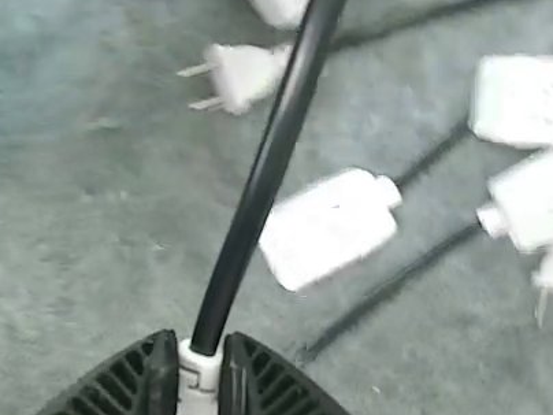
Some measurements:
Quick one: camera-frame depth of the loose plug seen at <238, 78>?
23.0 centimetres
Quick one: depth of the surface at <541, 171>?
24.4 centimetres
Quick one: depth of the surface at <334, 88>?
25.0 centimetres
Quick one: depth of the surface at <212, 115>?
24.3 centimetres
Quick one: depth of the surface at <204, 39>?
24.0 centimetres
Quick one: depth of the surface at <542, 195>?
24.5 centimetres
